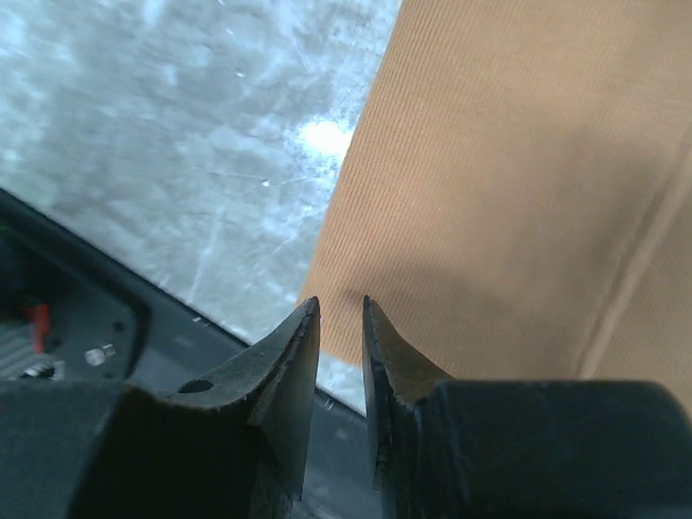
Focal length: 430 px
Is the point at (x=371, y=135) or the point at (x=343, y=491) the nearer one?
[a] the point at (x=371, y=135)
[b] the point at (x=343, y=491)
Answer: [a]
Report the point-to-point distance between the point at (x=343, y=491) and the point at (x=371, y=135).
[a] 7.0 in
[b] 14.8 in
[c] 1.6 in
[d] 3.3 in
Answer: [a]
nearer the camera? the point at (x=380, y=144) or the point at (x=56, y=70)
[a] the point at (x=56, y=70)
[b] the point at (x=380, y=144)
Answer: [b]
